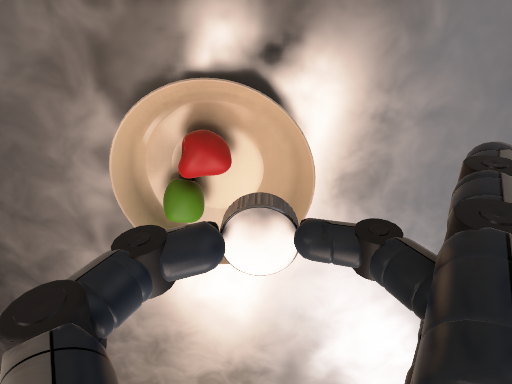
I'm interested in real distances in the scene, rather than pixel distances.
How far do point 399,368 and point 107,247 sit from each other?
54.0 cm

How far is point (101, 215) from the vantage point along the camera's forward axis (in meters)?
0.41

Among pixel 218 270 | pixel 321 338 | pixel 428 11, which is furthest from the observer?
pixel 321 338

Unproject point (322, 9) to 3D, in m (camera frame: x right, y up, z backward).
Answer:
(0.064, 0.176, -0.297)

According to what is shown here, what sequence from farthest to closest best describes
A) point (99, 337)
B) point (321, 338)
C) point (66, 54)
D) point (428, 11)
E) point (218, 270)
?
point (321, 338) > point (218, 270) > point (66, 54) > point (428, 11) > point (99, 337)

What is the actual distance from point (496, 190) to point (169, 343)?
566 millimetres

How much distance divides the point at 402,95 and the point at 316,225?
0.28m

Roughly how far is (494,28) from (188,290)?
19.30 inches

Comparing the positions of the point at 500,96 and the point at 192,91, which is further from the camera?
the point at 500,96

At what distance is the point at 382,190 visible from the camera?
388mm

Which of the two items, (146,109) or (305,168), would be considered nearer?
(146,109)

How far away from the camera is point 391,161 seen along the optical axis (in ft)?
1.21

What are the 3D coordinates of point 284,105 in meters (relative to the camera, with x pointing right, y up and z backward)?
(0.031, 0.095, -0.340)

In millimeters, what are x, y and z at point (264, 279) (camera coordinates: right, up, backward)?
(13, -131, -461)

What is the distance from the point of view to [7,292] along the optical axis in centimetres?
48.2

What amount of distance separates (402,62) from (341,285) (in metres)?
0.31

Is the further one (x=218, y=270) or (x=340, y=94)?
(x=218, y=270)

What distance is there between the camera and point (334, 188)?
38.8cm

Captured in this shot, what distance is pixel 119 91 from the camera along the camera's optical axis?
336mm

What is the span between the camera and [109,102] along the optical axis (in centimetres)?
34.2

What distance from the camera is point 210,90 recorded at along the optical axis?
30.9 centimetres

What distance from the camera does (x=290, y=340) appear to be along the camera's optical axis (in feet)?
1.72

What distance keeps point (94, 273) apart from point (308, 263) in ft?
1.25
